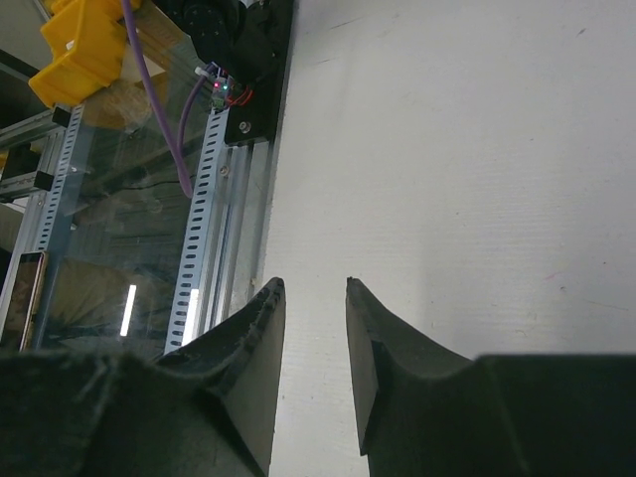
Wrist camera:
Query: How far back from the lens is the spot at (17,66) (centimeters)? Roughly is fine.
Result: 213 centimeters
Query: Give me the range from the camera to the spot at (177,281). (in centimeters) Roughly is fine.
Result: 45 centimeters
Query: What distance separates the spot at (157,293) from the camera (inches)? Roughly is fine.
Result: 18 inches
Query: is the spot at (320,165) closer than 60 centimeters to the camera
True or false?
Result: true
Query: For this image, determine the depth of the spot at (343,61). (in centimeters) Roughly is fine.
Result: 40 centimeters
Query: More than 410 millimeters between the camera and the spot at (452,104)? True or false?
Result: false
